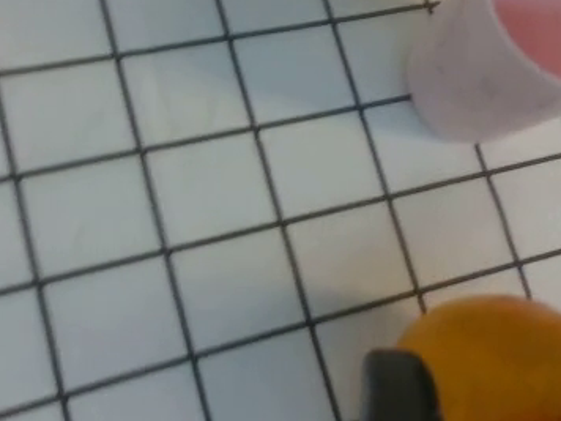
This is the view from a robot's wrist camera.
Which object, the point at (467, 183) or the point at (30, 399), has more distance to the camera? point at (467, 183)
Checking: how far is the point at (161, 62) from the point at (136, 60) in centimetres? Round it. Number only. 1
hey which is further back, the point at (427, 352) or the point at (505, 243) point at (505, 243)
What's the z-distance of the point at (218, 183) from the camera in centimetres? Round it. Number only. 41
camera to the point at (161, 62) distance pls
(in centimetres) Round it. Number only. 42
how far away is the point at (427, 352) from the point at (505, 243)
(in centimetres) Round it. Number only. 12
How far away does the point at (136, 60) sit from the point where this was shot in centimetres? Round it. Number only. 41
How far is the point at (218, 183) to the point at (30, 399) in centimetres? Round it. Number only. 12
